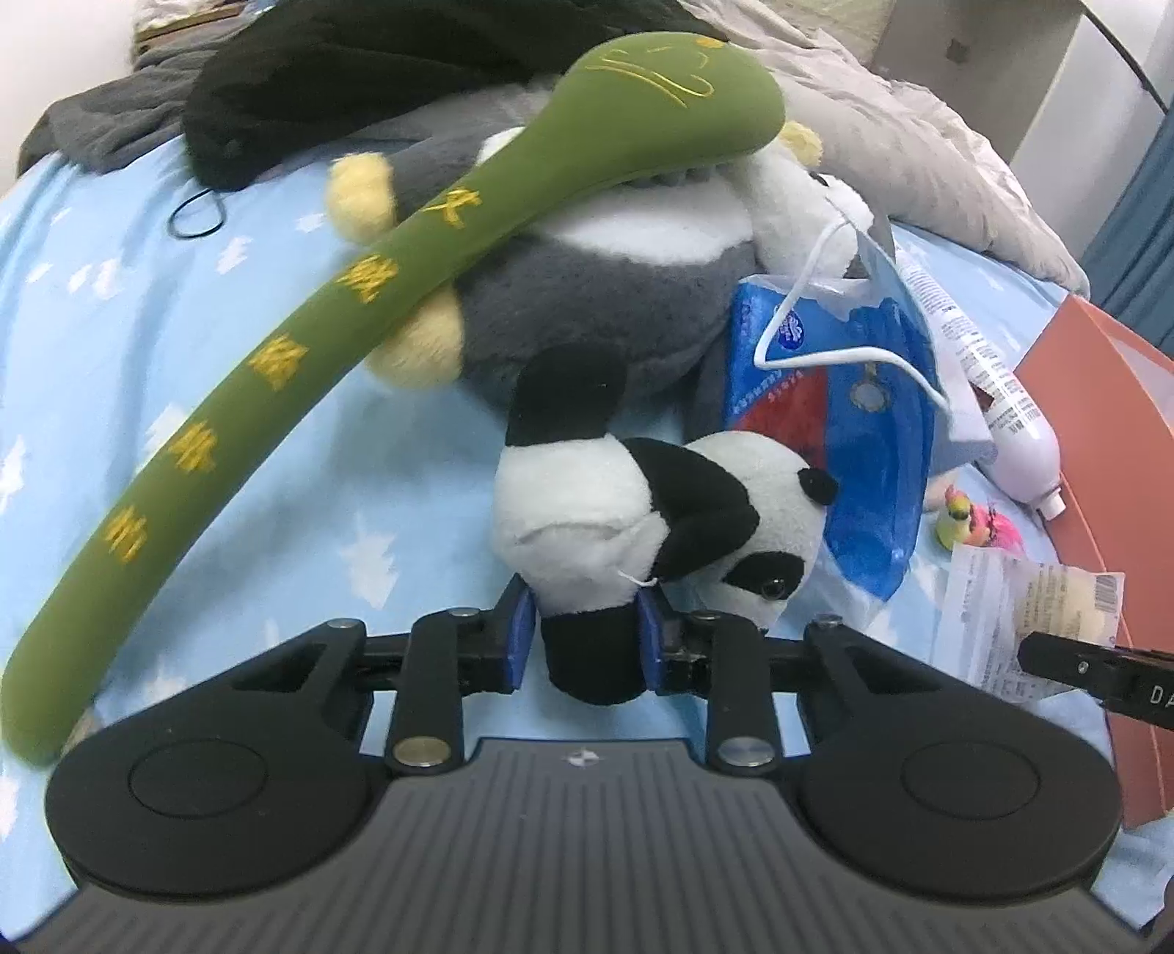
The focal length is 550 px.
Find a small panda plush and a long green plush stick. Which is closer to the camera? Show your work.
Small panda plush: pixel (596, 518), depth ≈ 13.1 cm
Long green plush stick: pixel (650, 104), depth ≈ 17.9 cm
Depths: 13.1 < 17.9
Answer: small panda plush
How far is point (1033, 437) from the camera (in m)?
0.258
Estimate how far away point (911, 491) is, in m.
0.189
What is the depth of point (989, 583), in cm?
21.4
